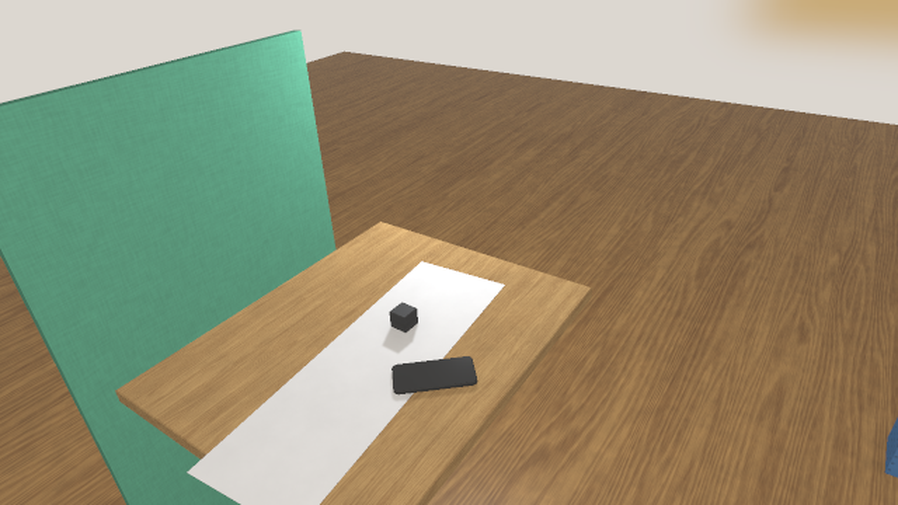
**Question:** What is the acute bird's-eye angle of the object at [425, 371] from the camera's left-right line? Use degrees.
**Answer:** 8

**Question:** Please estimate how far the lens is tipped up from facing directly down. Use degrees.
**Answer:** 59

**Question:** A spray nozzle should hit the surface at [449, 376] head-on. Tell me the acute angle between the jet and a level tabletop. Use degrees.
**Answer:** 90

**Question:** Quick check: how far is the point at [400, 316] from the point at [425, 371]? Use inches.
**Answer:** 5.2

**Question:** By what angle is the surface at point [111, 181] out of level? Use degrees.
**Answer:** 90

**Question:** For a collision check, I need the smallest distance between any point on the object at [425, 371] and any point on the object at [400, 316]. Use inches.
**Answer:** 3.5

